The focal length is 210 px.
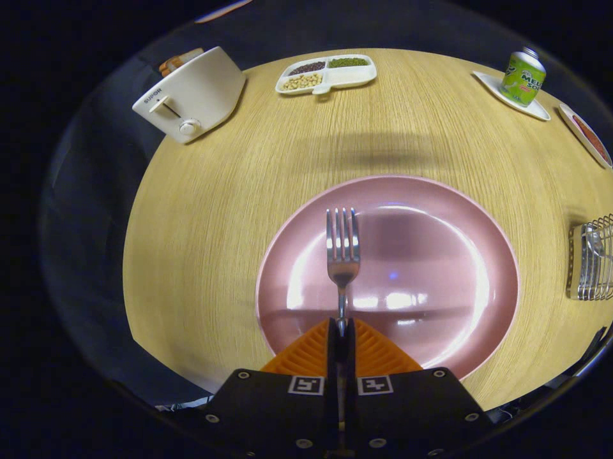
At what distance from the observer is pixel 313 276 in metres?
0.167

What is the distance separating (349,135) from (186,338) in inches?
14.26

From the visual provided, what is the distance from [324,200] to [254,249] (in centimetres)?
9.3

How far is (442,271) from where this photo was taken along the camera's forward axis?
13.8 centimetres

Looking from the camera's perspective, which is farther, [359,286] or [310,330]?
[359,286]

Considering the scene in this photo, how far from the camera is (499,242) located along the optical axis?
10.9 cm

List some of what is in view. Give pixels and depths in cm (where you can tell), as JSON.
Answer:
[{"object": "white toaster", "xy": [193, 95]}, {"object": "fork", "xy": [343, 245], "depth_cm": 15.5}, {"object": "small dish", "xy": [586, 137]}, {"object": "wire cutlery holder", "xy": [599, 258]}, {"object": "white coaster", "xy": [503, 95]}, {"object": "green can", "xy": [522, 76]}]

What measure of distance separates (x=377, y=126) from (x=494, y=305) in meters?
0.240

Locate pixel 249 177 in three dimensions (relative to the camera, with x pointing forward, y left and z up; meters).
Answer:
(0.236, 0.069, 0.070)

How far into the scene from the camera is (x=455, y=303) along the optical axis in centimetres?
12.7

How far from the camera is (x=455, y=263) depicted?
0.440 feet

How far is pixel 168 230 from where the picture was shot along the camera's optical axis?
0.883ft

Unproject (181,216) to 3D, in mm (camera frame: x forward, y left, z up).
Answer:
(263, 182, 23)

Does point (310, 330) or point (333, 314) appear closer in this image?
point (310, 330)

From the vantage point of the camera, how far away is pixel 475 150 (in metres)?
0.156

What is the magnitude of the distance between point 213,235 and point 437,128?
0.296m

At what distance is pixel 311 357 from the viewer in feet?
0.288

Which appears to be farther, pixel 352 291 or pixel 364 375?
pixel 352 291
